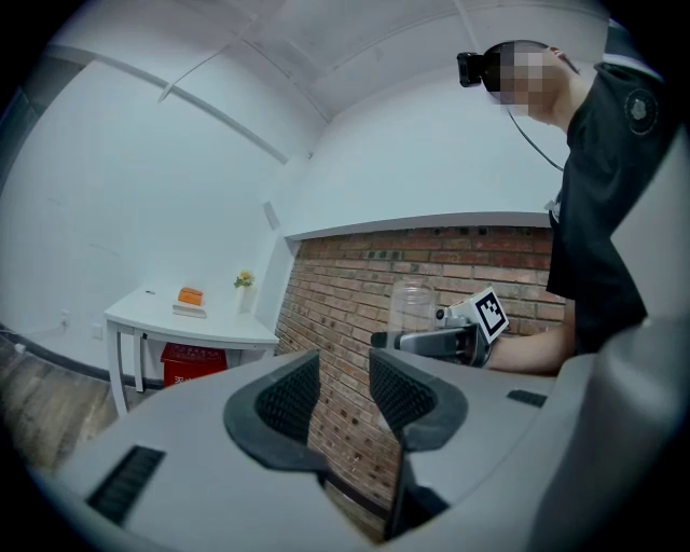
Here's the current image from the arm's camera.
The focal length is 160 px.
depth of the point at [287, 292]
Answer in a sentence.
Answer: The point at [287, 292] sits 125.1cm from the camera.
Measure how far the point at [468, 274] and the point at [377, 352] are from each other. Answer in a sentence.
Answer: The straight-line distance between the point at [468, 274] and the point at [377, 352] is 63.7cm.
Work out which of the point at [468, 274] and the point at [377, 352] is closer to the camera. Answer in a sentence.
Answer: In the comparison between the point at [468, 274] and the point at [377, 352], the closer to the camera is the point at [377, 352].
